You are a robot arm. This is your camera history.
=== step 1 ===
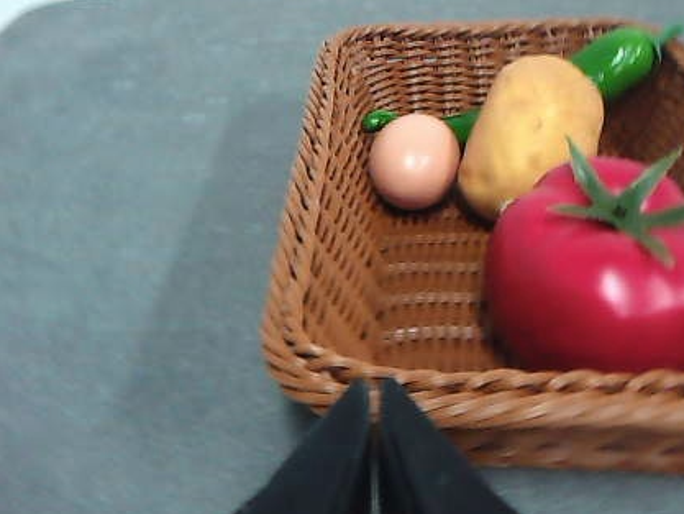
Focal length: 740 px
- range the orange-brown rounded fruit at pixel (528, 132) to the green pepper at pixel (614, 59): 10.5 cm
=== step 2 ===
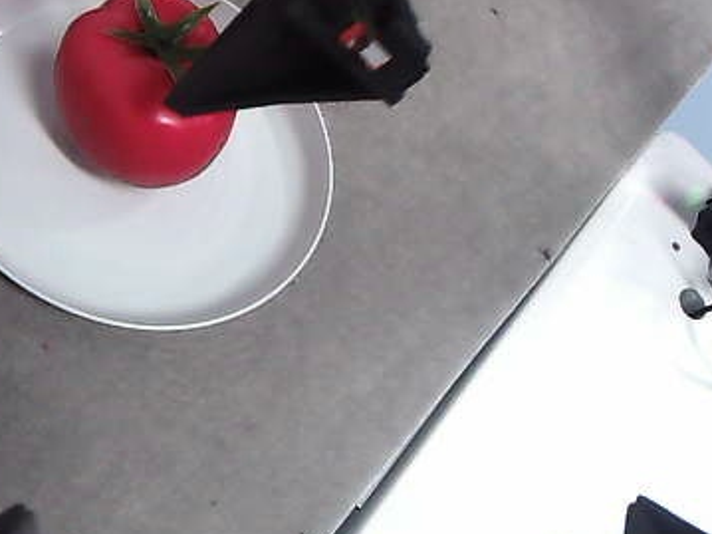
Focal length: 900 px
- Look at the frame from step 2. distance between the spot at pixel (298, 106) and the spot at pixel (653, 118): 26.2 cm
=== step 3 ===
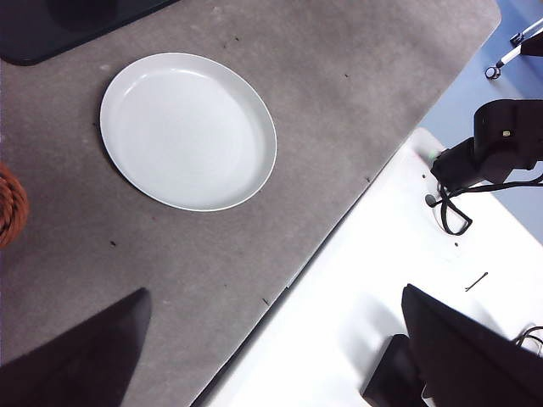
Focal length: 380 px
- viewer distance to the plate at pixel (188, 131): 42.2 cm
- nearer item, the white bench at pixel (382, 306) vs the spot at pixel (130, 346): the spot at pixel (130, 346)
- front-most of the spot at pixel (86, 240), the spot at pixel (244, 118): the spot at pixel (86, 240)
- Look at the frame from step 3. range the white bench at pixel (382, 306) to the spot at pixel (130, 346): 39.5 cm
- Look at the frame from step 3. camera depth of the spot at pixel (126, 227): 36.6 cm
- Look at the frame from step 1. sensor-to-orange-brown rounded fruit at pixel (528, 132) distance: 30.8 cm
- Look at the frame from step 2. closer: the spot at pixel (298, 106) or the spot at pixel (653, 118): the spot at pixel (298, 106)
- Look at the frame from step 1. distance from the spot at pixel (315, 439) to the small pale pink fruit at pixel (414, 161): 24.5 cm
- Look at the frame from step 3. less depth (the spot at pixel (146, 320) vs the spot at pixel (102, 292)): the spot at pixel (146, 320)
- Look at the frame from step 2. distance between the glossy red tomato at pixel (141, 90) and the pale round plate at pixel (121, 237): 7.1 cm
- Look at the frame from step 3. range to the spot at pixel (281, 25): 54.0 cm
